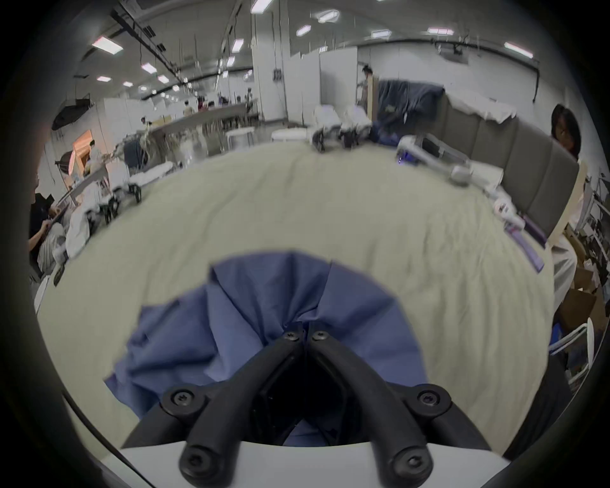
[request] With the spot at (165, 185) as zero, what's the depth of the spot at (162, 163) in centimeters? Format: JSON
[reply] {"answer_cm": 110.7}
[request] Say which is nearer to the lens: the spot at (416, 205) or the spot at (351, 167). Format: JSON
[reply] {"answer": "spot at (416, 205)"}
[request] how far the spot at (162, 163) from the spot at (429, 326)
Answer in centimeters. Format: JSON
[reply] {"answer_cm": 264.7}
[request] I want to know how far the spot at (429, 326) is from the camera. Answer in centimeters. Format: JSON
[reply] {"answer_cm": 15.6}
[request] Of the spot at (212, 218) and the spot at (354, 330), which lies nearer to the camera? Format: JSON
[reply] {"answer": "spot at (354, 330)"}
